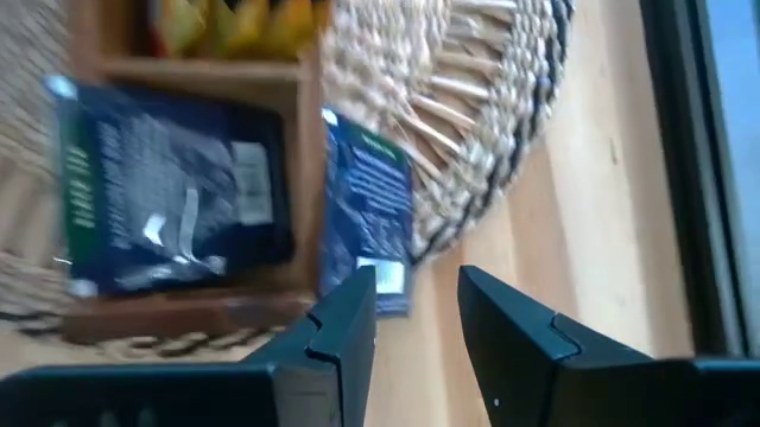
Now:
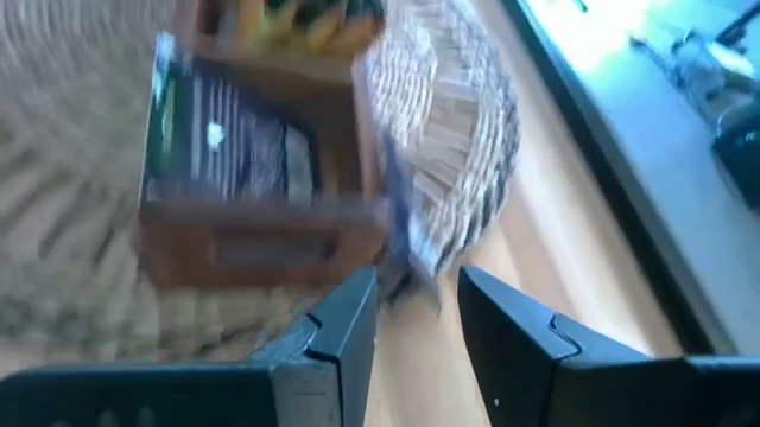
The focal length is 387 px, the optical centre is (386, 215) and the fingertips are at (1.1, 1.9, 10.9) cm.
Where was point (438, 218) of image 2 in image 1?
[429, 198]
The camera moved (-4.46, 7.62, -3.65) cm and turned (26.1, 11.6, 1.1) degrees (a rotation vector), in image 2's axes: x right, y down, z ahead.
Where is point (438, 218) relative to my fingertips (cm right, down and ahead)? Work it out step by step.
In image 1: (429, 198)
Lens distortion: small
With the camera's turn undone = (429, 198) rotated by (-26.1, -11.6, -1.1) degrees = (351, 384)
Disparity in y = 384 - 218 = 166 px
Pixels from centre = 384 - 215 = 169 px
Depth = (focal length * move down - pixels from centre * move ahead) / disparity = (387 * 7.62 - 169 * (-3.65)) / 166 = (2948.94 - (-616.85)) / 166 = 3565.79 / 166 = 21.5 cm
Right of the camera = (x - centre x) * depth / focal length = (438 - 386) * 21.5 / 387 = 2.9 cm
Down from the camera = (y - centre y) * depth / focal length = (218 - 215) * 21.5 / 387 = 0.2 cm
Offset = (right, down, depth) - fingertips = (2.9, 0.2, 21.5) - (1.1, 1.9, 10.9) = (1.8, -1.7, 10.6) cm
Between the fingers? no
